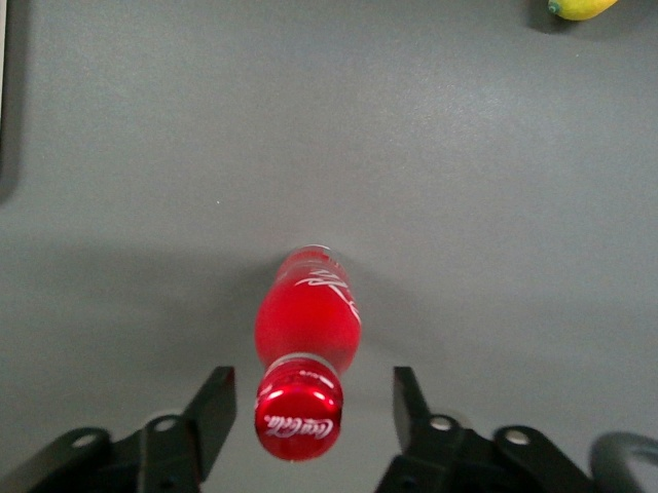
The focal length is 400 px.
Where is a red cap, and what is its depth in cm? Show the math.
Pixel: (300, 392)
Edge pixels: (298, 356), (298, 460)
Span in pixels = 460 - 356 = 104 px
Actual span ~ 3.0 cm
Distance = focal length * actual span / span in pixels = 400 * 3.0 / 104 = 11.5 cm
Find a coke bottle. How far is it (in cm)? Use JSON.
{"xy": [306, 334], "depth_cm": 15.6}
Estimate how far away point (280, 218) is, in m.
0.293
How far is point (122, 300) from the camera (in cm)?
29.8
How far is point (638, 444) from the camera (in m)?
0.337
